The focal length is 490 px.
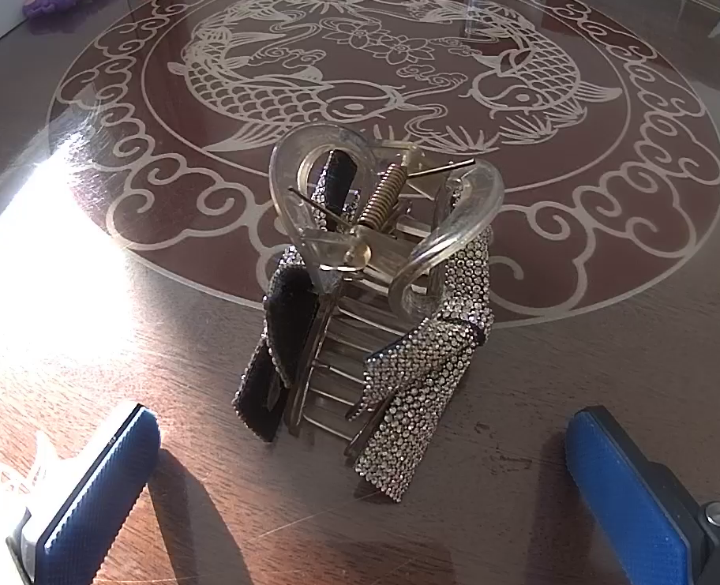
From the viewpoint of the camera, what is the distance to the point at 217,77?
8.17 inches

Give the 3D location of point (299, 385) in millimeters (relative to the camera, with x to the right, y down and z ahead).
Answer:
(-15, 23, 116)

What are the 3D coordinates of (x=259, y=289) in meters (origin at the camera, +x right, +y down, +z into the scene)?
(-0.029, -0.001, 0.140)

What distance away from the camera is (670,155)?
0.590ft

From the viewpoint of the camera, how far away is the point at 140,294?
0.139 meters

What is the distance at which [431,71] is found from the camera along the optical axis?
0.684 feet

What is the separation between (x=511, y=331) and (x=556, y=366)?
0.054 ft

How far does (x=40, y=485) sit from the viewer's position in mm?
104

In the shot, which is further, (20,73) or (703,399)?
(20,73)

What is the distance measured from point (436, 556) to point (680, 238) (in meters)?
0.139

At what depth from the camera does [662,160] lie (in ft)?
0.581

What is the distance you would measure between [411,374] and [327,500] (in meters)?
0.036

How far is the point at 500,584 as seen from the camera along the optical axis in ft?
0.309

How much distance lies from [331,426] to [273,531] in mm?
30

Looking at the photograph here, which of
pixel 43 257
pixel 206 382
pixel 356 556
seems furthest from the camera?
pixel 43 257

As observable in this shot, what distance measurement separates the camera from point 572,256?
0.483 feet

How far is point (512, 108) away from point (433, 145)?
48mm

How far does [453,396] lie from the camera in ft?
0.399

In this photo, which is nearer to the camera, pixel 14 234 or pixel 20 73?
pixel 14 234

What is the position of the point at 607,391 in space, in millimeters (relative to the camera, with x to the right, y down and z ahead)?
(68, 28, 121)

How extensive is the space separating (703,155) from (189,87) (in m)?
0.246

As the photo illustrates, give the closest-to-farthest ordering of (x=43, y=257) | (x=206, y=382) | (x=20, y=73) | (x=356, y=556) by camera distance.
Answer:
1. (x=356, y=556)
2. (x=206, y=382)
3. (x=43, y=257)
4. (x=20, y=73)

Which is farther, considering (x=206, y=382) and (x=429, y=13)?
(x=429, y=13)
